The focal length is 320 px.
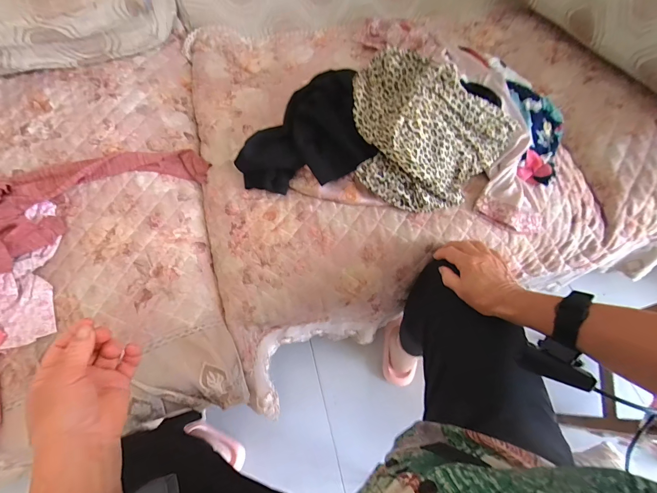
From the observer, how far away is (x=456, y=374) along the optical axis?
439mm

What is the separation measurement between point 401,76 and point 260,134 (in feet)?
0.864

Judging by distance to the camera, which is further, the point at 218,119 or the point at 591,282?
the point at 591,282

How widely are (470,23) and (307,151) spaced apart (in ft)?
2.353

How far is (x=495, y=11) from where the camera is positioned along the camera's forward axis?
36.01 inches

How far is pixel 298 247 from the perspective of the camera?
53.6 centimetres

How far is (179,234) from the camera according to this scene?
1.826 feet

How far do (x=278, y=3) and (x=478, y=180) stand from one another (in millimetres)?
676

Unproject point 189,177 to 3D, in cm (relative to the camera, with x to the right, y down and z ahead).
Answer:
(-26.4, -13.1, 61.2)

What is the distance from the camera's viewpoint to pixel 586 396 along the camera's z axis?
0.725 meters

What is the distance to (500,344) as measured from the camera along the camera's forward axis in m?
0.405

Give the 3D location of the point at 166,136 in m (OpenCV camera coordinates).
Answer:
(-0.326, -0.222, 0.648)

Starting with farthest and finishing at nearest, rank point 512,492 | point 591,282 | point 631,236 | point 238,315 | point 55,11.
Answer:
point 591,282 → point 631,236 → point 55,11 → point 238,315 → point 512,492

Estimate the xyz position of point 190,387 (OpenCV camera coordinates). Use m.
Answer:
(-0.204, 0.209, 0.478)

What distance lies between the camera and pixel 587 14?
0.711m

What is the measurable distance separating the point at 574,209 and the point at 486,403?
1.468 ft

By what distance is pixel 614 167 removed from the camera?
0.662 m

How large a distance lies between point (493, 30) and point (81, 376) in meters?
1.150

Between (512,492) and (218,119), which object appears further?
(218,119)

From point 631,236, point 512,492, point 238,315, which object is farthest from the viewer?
point 631,236

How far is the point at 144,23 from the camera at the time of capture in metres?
0.705

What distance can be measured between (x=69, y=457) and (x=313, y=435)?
0.664 metres

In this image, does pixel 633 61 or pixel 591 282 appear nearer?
pixel 633 61
